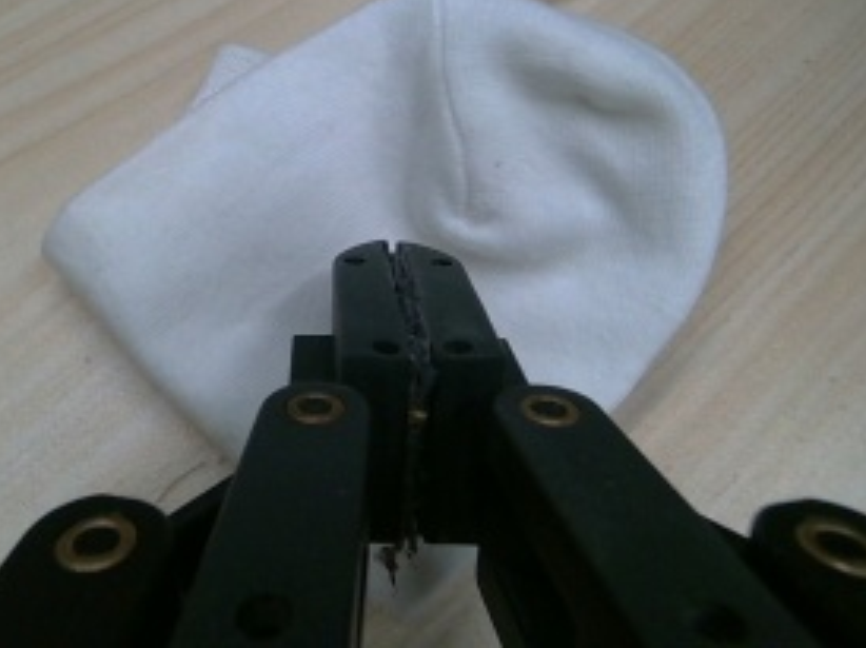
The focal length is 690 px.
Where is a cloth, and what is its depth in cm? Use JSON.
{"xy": [472, 128], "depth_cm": 10.7}
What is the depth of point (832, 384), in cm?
11.5
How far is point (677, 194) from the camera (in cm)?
9.3
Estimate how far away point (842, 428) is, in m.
0.111
